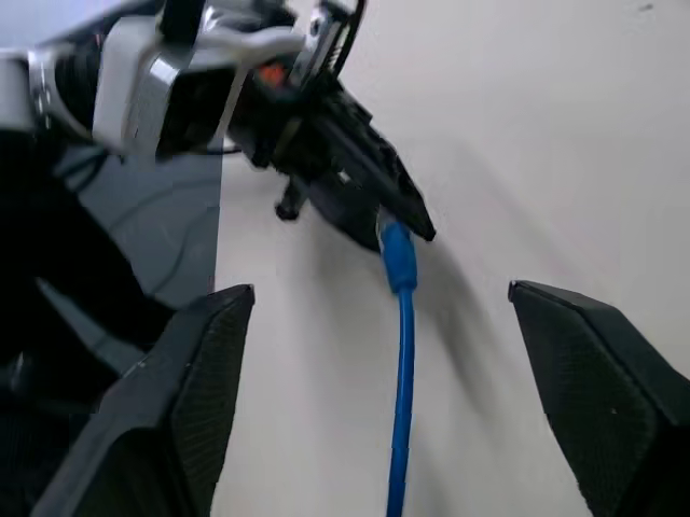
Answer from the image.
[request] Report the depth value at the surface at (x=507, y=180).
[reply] 9.8 in.
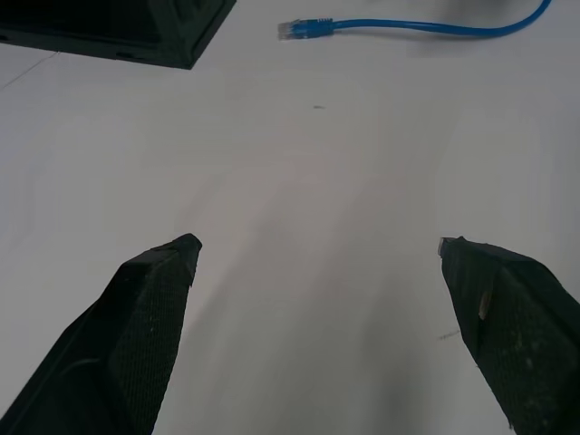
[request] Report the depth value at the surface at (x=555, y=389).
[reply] 2.3 in.
